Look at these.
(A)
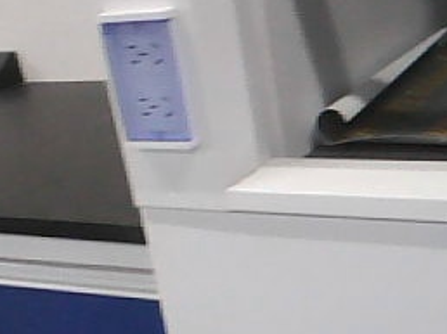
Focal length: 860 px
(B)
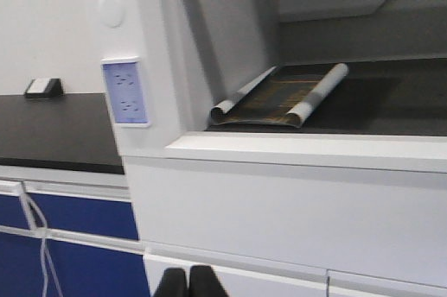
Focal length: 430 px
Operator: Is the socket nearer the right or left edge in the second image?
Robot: Left
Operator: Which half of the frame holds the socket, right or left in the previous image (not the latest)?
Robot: Left
